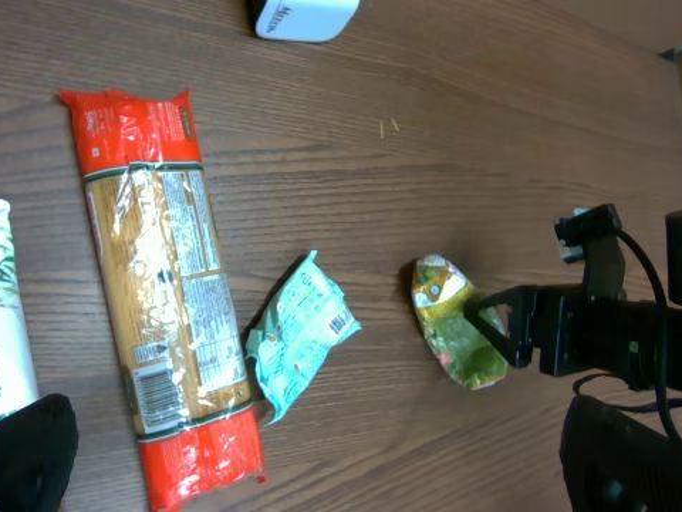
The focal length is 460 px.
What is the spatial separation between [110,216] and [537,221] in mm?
499

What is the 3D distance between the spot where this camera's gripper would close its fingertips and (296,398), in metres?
0.308

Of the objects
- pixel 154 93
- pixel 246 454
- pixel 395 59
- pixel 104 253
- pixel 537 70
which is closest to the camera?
pixel 104 253

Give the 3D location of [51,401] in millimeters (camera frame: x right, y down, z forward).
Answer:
(-56, 28, 85)

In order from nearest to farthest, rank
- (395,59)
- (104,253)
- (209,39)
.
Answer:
(104,253) → (209,39) → (395,59)

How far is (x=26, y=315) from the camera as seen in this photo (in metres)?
0.290

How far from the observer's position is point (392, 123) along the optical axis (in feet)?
1.590

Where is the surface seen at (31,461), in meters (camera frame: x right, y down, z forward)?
(-0.055, 0.036, 0.078)

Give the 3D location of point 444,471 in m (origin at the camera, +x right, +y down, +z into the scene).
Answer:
(0.102, 0.215, 0.466)

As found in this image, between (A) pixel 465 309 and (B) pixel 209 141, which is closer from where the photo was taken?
(B) pixel 209 141

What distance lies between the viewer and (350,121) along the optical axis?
45.5cm

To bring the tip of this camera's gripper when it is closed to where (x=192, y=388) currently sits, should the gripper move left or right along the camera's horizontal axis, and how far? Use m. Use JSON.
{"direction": "left", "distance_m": 0.096}

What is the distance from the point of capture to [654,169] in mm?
778

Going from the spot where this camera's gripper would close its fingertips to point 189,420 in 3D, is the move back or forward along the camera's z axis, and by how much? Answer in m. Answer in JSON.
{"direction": "forward", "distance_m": 0.215}

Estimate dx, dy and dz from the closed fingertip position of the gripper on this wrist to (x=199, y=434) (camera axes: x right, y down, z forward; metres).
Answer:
(-0.091, 0.089, 0.217)

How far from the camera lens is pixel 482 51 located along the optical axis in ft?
1.898

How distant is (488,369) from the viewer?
17.64 inches

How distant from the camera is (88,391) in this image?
0.305m

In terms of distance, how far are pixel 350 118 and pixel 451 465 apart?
1.186ft

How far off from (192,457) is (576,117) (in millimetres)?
659

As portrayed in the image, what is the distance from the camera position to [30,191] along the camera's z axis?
300mm

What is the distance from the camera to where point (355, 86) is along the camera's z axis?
0.465 metres

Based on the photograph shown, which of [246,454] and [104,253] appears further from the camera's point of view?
[246,454]

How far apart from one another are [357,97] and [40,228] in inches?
12.13

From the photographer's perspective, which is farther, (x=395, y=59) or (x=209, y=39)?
(x=395, y=59)

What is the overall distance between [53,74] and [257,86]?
0.527 ft

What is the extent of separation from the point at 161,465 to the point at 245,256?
0.166 metres
